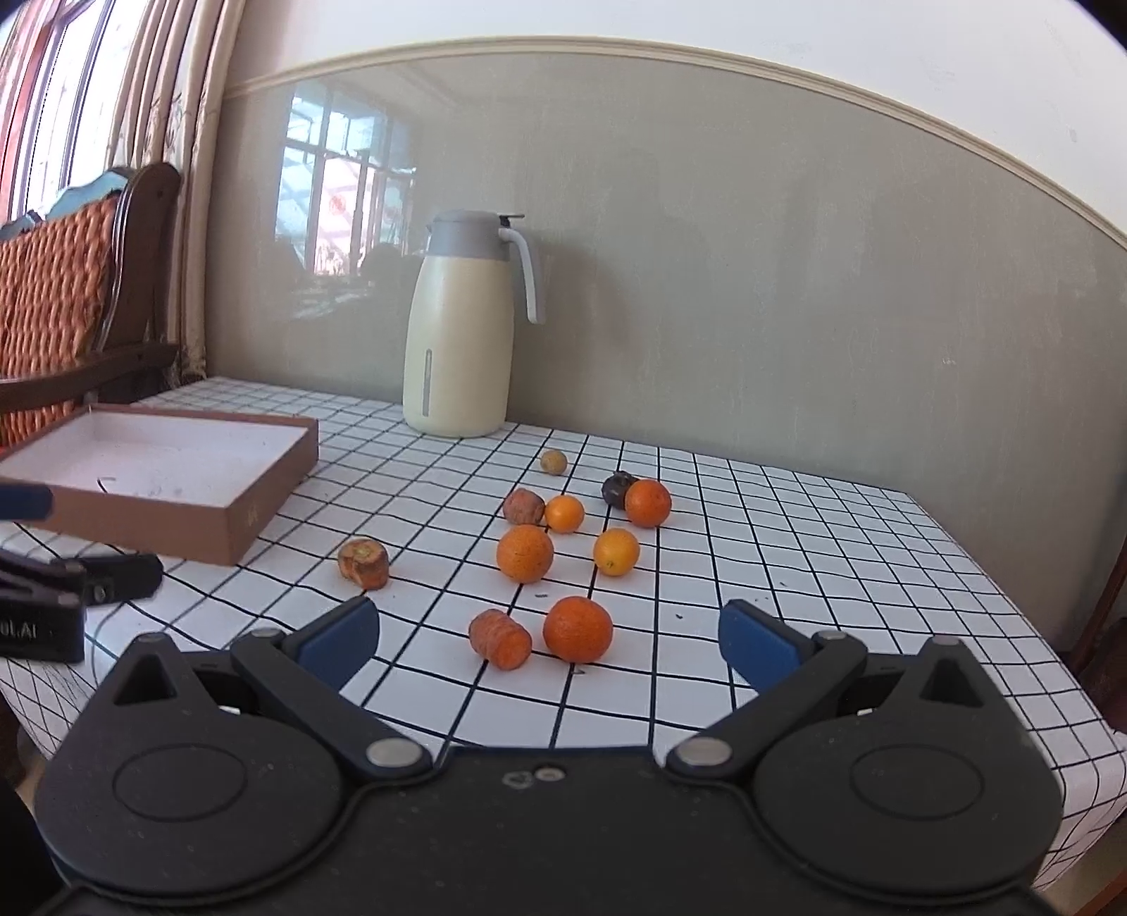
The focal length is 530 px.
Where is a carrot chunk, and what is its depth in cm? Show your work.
Pixel: (499, 638)
Opposite edges: (476, 616), (523, 663)
Apparent size = sqrt((523 - 476)^2 + (663 - 616)^2) = 66 px
Physical size ≈ 3.7 cm
Depth = focal length * physical size / apparent size = 530 * 3.7 / 66 = 29.7 cm
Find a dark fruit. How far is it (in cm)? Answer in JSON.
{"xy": [618, 490], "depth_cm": 49.7}
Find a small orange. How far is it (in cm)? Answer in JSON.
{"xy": [565, 514], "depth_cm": 43.6}
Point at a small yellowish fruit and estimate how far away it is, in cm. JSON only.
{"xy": [553, 460], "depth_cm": 55.9}
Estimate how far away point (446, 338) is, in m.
0.597
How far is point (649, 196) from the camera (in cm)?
62.7
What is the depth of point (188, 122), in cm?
62.7
